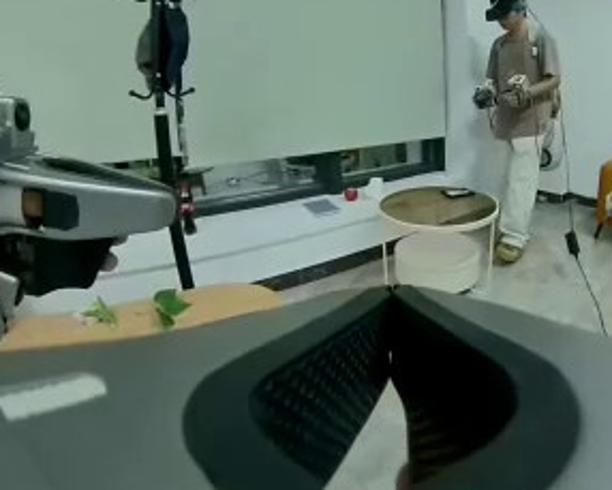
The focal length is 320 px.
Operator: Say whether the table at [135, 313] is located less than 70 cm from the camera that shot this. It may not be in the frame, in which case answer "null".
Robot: No
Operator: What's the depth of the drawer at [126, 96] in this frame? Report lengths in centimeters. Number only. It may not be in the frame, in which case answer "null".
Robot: null
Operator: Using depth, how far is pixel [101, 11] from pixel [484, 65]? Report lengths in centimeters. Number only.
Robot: 232
